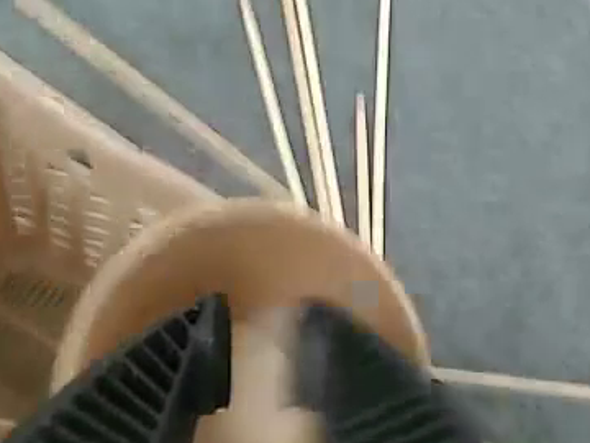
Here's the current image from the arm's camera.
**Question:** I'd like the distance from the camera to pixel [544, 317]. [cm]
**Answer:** 39.2 cm

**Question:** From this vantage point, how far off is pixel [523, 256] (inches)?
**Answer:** 15.8 in

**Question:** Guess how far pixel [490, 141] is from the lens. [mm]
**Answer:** 422 mm

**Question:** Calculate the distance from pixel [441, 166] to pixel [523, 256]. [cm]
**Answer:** 6.4 cm

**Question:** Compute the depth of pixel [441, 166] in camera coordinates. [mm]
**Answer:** 408 mm

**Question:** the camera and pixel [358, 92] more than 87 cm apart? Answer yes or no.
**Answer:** no

